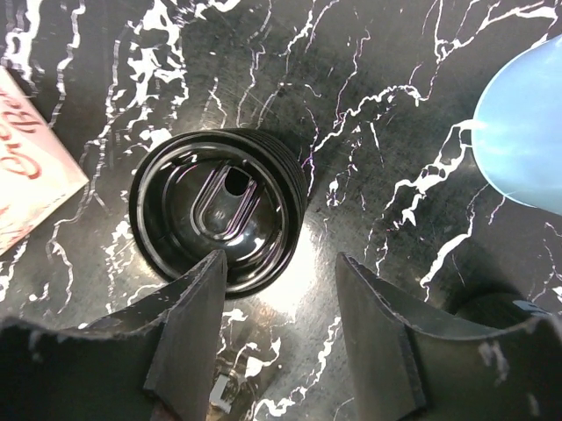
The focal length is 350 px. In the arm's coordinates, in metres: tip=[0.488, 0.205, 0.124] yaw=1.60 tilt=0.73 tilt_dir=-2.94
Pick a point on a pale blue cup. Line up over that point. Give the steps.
Pale blue cup: at (527, 132)
Spot straight below the gripper: (288, 245)
Gap right in the image ≈ 0.116 m
Gap up in the image ≈ 0.056 m
Image right, in the arm's axes = (cos(yaw), sin(yaw)) = (cos(1.60), sin(1.60)) = (-0.029, 1.000)
Image up, in the arm's axes = (-sin(yaw), cos(yaw)) = (-1.000, -0.029)
Move = gap right × image right + gap up × image up = 0.116 × (-0.029, 1.000) + 0.056 × (-1.000, -0.029) = (-0.059, 0.114) m
Goal = tip + move = (0.488, 0.205) + (-0.059, 0.114) = (0.429, 0.319) m
Distance to move = √((-0.059)² + 0.114²) = 0.128 m
Lined up before the move (within 0.02 m)? 0.128 ≥ 0.02, so no
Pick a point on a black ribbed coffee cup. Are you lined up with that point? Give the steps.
Black ribbed coffee cup: at (218, 210)
Spot straight below the gripper: (288, 245)
Gap right in the image ≈ -0.041 m
Gap up in the image ≈ 0.015 m
Image right, in the arm's axes = (cos(yaw), sin(yaw)) = (cos(1.60), sin(1.60)) = (-0.029, 1.000)
Image up, in the arm's axes = (-sin(yaw), cos(yaw)) = (-1.000, -0.029)
Move = gap right × image right + gap up × image up = -0.041 × (-0.029, 1.000) + 0.015 × (-1.000, -0.029) = (-0.014, -0.041) m
Goal = tip + move = (0.488, 0.205) + (-0.014, -0.041) = (0.474, 0.164) m
Distance to move = √((-0.014)² + (-0.041)²) = 0.043 m
Lined up (within 0.02 m)? 0.043 ≥ 0.02, so no
